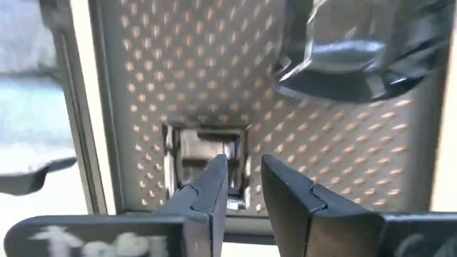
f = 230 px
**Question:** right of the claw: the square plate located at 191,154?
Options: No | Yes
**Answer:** No

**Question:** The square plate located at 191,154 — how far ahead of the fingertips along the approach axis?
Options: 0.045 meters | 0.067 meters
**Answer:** 0.067 meters

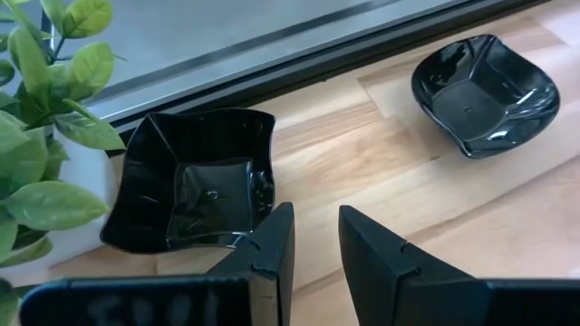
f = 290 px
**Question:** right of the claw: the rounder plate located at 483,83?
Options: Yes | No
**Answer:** Yes

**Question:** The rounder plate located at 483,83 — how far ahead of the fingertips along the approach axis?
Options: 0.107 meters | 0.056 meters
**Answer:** 0.107 meters

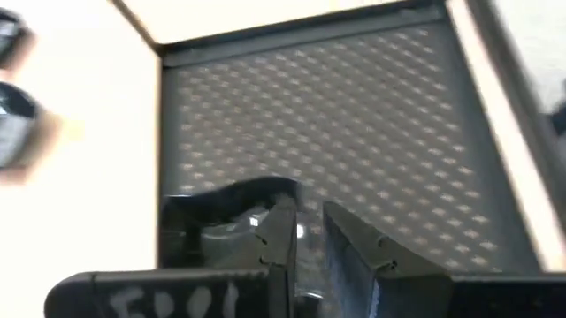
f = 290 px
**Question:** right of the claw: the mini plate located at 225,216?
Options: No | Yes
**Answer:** No

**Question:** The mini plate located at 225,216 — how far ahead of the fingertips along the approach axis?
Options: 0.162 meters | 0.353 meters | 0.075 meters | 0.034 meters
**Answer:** 0.075 meters

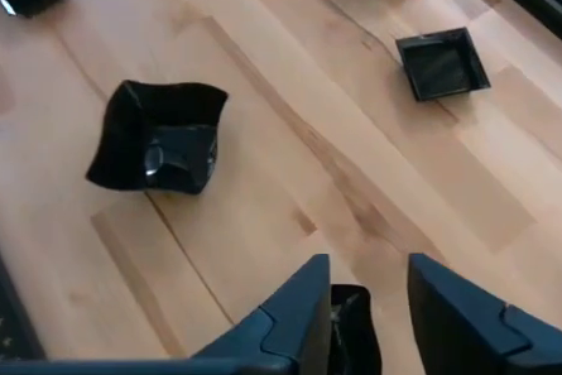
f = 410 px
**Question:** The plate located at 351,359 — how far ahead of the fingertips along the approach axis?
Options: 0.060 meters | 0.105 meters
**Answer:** 0.105 meters

